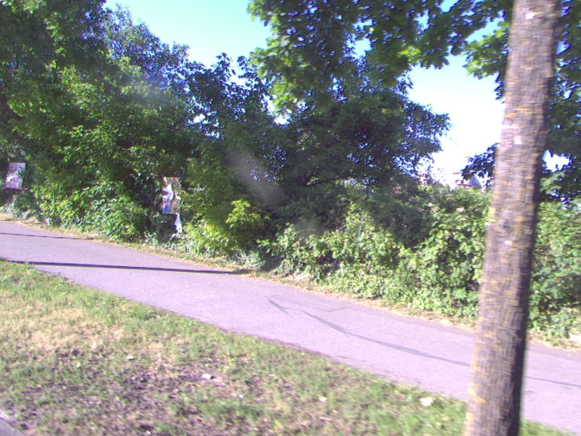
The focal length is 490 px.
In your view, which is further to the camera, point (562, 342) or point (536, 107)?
point (562, 342)

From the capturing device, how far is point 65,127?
14588mm

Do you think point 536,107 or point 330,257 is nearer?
point 536,107

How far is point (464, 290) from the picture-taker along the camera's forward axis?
789 centimetres

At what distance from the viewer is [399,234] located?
8620 mm

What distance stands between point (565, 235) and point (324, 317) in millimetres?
3713

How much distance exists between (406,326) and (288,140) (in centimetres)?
528

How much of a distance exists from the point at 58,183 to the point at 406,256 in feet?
33.9

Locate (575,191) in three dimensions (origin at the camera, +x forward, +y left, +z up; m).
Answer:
(8.52, -5.25, 0.48)

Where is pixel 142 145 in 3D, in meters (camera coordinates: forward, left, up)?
(14.02, 3.86, 1.84)

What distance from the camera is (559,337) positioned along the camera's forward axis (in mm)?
6628

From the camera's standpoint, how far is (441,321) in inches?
295

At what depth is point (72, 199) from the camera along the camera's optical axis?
548 inches

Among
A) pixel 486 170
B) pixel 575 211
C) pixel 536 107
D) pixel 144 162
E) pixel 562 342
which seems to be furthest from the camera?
pixel 144 162

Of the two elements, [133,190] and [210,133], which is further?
[133,190]

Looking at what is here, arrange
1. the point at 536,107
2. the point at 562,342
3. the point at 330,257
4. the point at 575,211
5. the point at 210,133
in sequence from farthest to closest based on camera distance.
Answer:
1. the point at 210,133
2. the point at 330,257
3. the point at 575,211
4. the point at 562,342
5. the point at 536,107

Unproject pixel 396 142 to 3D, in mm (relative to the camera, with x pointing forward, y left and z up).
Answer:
(10821, -2359, 1616)

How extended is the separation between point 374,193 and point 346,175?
2125 millimetres

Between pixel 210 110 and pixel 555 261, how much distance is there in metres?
8.59

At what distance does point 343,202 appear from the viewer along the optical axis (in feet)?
32.4

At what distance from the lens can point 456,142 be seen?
11400 mm

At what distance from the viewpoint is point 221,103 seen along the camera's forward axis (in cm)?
1075

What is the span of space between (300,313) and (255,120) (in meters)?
5.46
